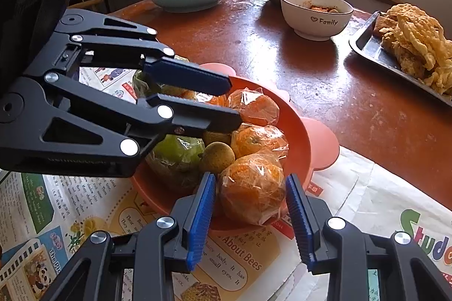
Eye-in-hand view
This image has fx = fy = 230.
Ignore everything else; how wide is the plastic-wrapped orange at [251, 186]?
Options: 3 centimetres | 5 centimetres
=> 3 centimetres
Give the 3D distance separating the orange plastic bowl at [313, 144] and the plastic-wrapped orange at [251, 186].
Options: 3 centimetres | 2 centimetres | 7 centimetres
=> 7 centimetres
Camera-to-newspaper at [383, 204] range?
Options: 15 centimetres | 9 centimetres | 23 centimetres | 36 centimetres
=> 15 centimetres
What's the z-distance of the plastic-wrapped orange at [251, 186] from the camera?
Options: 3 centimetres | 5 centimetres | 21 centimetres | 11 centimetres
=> 11 centimetres
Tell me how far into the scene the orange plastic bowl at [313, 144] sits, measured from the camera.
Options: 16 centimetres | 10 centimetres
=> 16 centimetres
